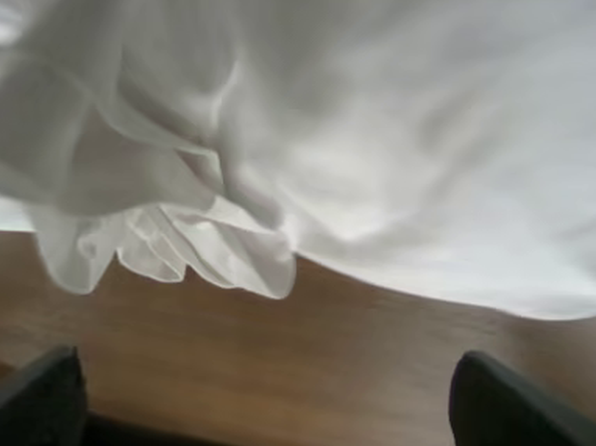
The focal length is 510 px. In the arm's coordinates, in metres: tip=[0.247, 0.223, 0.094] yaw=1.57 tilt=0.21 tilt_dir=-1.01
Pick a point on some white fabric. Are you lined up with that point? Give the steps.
White fabric: pixel (398, 113)
Going straight down, the gripper lands at: (317, 149)
Error right in the image ≈ 0.026 m
Error up in the image ≈ 0.014 m
Image right, in the arm's axes = (cos(yaw), sin(yaw)) = (cos(1.57), sin(1.57)) = (0.001, 1.000)
Image up, in the arm's axes = (-sin(yaw), cos(yaw)) = (-1.000, 0.001)
Move = error right · image right + error up · image up = 0.026 · (0.001, 1.000) + 0.014 · (-1.000, 0.001) = (-0.014, 0.026) m
Goal = tip + move = (0.247, 0.223) + (-0.014, 0.026) = (0.233, 0.249) m
Distance to move = √((-0.014)² + 0.026²) = 0.030 m
Lined up (within 0.02 m)? 0.030 ≥ 0.02, so no
